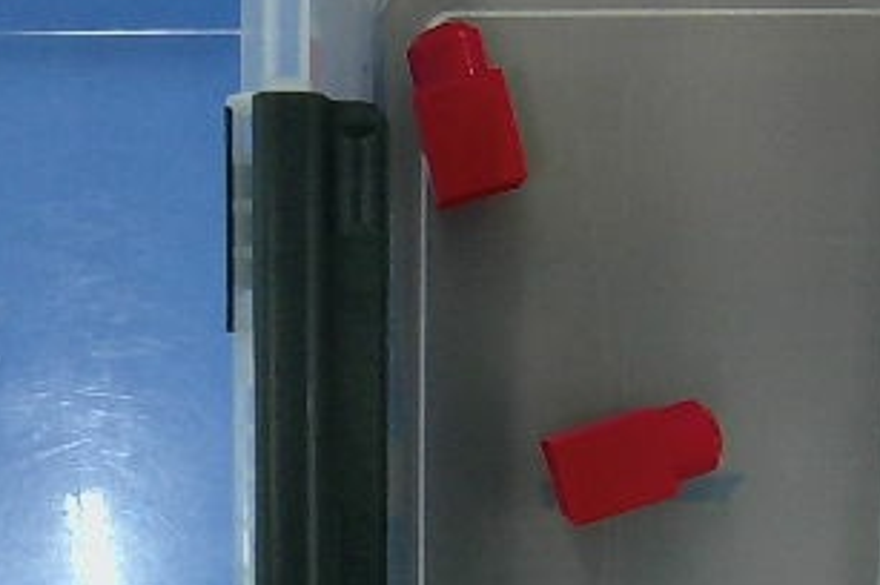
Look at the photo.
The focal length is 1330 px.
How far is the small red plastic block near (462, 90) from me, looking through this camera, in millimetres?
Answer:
Close to 436 mm.
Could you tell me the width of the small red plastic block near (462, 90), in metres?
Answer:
0.03 m or so.
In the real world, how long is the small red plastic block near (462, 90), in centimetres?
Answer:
It's 6 cm long.
